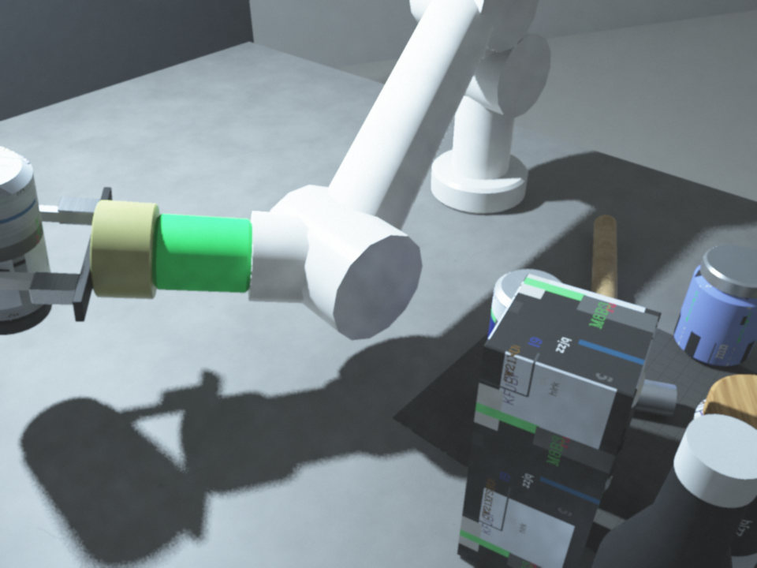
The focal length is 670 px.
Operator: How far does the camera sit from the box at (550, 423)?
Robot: 35.1 cm
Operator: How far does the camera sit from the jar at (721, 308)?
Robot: 56.8 cm
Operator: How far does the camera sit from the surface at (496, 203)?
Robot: 80.7 cm
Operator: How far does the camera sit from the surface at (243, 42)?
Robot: 132.5 cm
